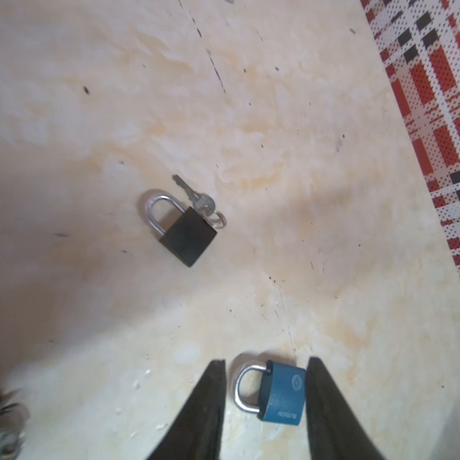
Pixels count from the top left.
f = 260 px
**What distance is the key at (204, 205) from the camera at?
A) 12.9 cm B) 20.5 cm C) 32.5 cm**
B

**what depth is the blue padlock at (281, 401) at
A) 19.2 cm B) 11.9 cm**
A

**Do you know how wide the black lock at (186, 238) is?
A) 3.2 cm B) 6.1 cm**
A

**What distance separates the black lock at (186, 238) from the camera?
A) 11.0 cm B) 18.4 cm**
B

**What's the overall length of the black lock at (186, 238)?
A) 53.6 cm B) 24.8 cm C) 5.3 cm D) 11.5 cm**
C

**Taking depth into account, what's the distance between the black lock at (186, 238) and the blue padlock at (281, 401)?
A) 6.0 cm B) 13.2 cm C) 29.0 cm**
B

